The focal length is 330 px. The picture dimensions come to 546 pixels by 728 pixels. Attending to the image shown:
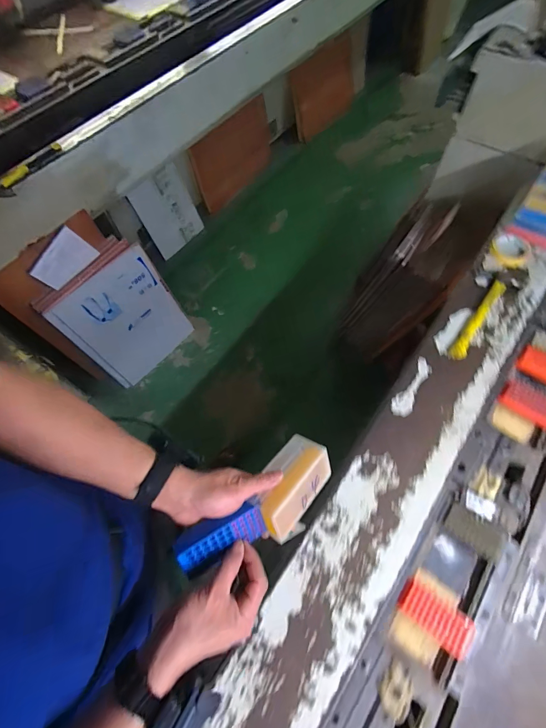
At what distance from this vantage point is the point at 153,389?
5.557 ft

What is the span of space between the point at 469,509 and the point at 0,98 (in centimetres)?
228.5

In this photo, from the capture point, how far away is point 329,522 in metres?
0.593

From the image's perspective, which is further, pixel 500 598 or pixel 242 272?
pixel 242 272

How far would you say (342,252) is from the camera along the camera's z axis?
7.811ft

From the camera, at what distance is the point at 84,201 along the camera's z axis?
1.263m

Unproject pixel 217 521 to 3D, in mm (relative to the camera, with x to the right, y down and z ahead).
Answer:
(-69, 195, 409)

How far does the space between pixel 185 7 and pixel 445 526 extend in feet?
8.423

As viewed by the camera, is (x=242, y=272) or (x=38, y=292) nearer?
(x=38, y=292)

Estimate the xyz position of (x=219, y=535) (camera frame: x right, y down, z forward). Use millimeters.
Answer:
(-66, 210, 404)

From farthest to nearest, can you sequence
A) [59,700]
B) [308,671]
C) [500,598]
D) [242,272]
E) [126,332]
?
[242,272]
[126,332]
[500,598]
[308,671]
[59,700]

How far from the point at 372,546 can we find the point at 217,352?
4.292 ft

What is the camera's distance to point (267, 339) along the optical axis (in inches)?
69.13

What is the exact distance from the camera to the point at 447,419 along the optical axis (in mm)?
666

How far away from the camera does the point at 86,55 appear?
1601mm

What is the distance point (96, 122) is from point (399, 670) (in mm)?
1755

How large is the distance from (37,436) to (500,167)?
55.47 inches

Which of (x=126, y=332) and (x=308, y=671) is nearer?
(x=308, y=671)

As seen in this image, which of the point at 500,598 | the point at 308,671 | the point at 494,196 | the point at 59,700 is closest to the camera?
the point at 59,700

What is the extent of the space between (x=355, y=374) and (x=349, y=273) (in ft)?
2.009

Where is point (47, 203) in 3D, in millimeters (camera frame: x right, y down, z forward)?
(-796, -567, 1165)

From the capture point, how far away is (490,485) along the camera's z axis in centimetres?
66.4

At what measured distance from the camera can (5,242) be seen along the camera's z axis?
1.133 metres
